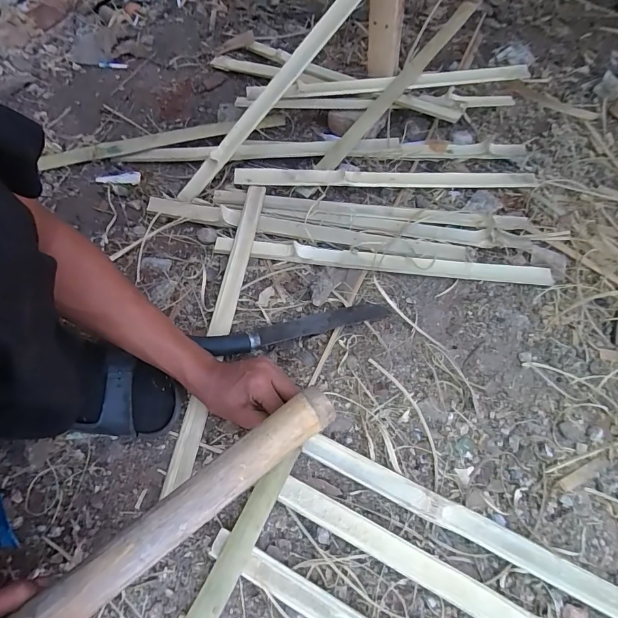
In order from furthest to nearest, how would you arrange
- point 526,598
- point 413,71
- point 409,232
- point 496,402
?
point 413,71 → point 409,232 → point 496,402 → point 526,598

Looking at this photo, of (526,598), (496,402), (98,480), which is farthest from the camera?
(496,402)

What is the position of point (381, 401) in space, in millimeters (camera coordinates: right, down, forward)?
(91, 116, 476)

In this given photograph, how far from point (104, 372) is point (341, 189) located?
44.6 centimetres

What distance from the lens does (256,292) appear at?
552 mm

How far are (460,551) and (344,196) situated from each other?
0.52m

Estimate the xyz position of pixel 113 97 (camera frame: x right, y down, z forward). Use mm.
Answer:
(-358, -390, 699)

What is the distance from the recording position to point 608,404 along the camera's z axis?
1.596 feet

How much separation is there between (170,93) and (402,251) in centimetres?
53.9

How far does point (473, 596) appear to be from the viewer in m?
0.37

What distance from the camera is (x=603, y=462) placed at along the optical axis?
45.4 centimetres

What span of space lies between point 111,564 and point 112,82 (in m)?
0.79

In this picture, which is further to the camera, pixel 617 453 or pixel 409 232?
pixel 409 232

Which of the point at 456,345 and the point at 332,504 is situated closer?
the point at 332,504

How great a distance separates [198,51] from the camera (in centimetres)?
75.7

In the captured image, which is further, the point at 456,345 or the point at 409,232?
the point at 409,232

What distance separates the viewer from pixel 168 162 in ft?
2.15

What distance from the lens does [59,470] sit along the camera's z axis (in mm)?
437

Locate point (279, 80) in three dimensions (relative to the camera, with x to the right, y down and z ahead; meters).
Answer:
(-0.044, -0.347, 0.575)

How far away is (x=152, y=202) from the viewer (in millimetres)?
600

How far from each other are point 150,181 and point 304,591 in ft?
1.95

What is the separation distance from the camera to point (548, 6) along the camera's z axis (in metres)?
0.92

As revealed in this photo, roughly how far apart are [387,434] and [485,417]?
128 mm
